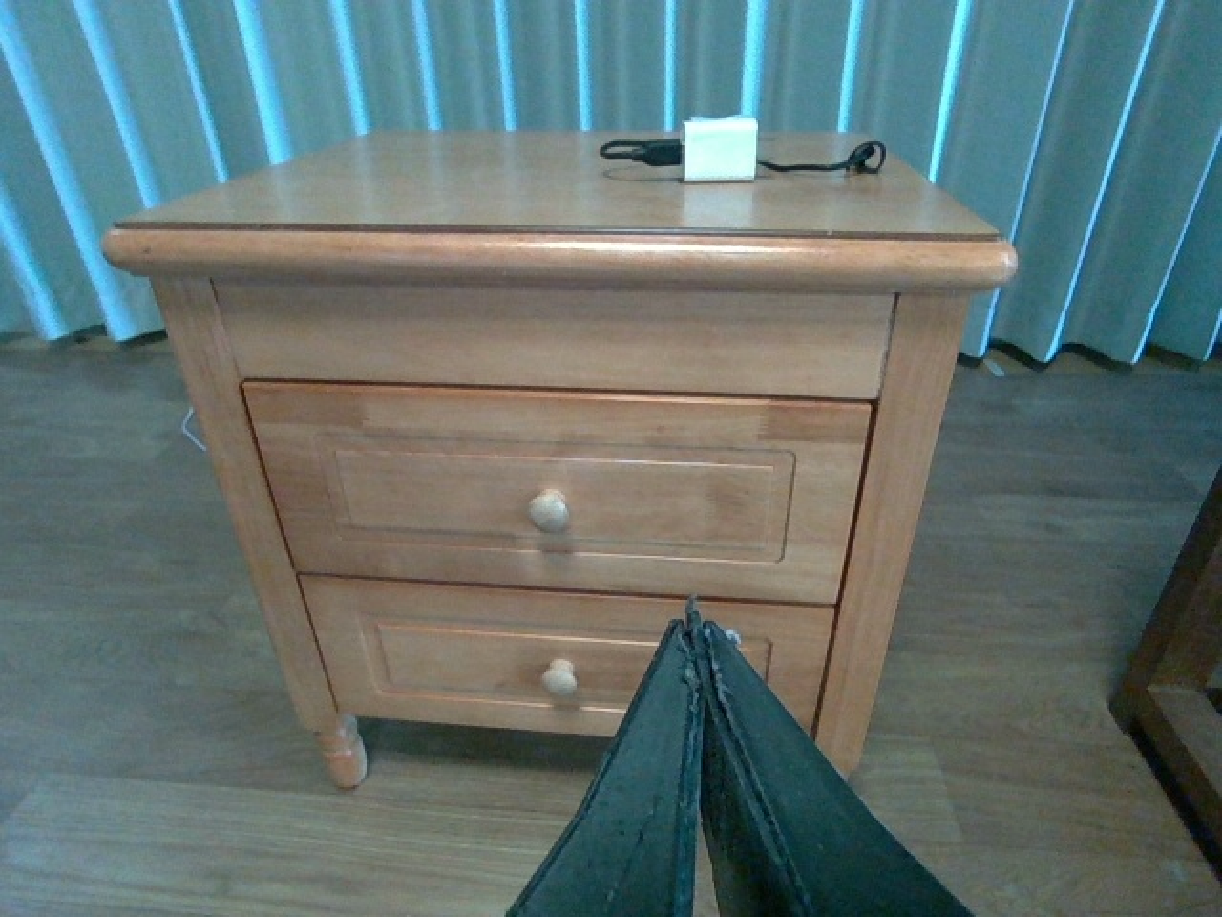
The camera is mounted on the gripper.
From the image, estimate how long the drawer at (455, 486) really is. 371 millimetres.
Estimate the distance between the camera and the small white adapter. 496 millimetres.
